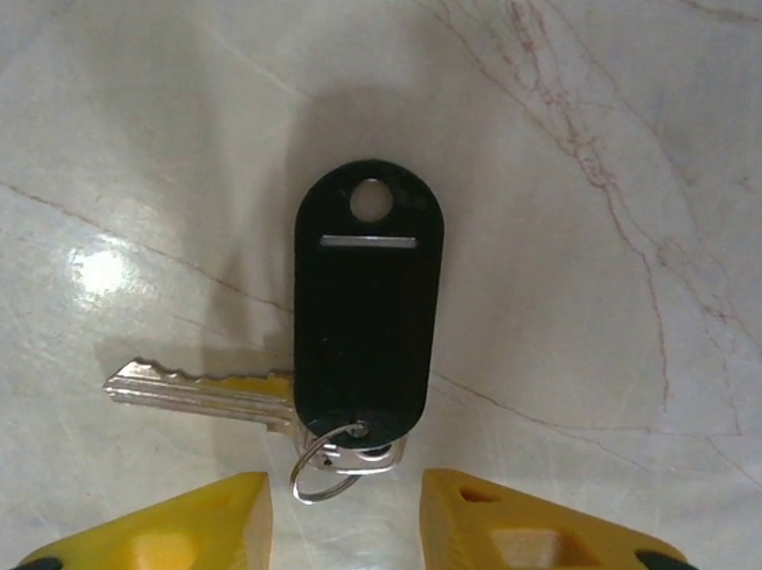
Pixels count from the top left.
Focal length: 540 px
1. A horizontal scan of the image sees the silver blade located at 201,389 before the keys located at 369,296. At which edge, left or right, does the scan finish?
right
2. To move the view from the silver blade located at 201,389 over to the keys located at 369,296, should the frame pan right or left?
right
